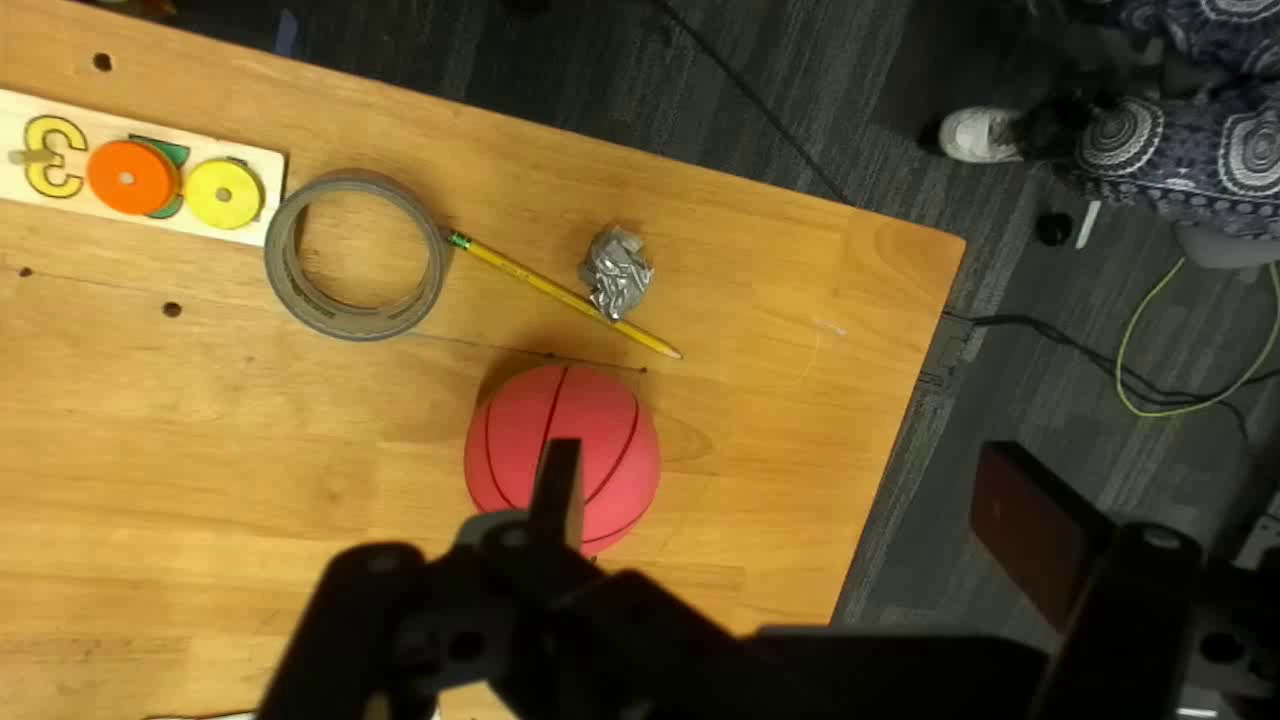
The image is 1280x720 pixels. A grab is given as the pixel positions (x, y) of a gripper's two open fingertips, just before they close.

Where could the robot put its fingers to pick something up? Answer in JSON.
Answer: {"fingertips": [[576, 314], [651, 228]]}

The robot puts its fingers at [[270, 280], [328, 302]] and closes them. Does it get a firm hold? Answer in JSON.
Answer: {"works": false, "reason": "finger_hits_object"}

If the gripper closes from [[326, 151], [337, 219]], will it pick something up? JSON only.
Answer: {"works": true}

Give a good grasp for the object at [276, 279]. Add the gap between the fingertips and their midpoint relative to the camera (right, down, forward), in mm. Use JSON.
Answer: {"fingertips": [[258, 208], [318, 233]], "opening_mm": 32, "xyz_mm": [-197, -79, 408]}

